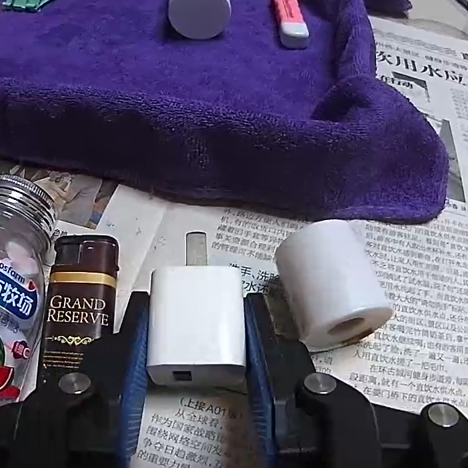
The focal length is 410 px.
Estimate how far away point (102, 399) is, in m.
0.073
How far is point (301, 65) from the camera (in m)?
0.211
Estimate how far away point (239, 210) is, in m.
0.156
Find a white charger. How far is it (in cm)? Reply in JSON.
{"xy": [197, 326], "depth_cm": 10.0}
